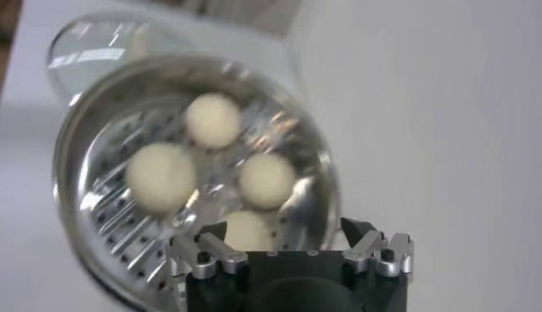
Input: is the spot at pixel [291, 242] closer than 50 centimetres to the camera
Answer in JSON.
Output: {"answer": true}
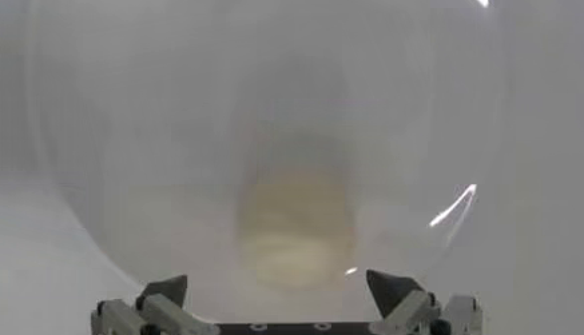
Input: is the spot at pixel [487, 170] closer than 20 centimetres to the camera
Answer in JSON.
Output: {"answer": false}
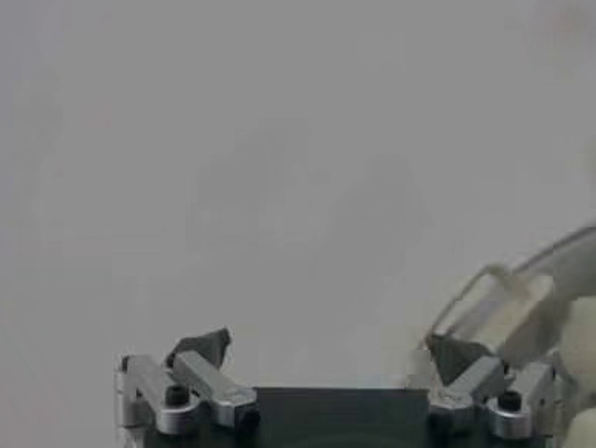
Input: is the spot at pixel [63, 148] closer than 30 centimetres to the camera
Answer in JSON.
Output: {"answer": false}
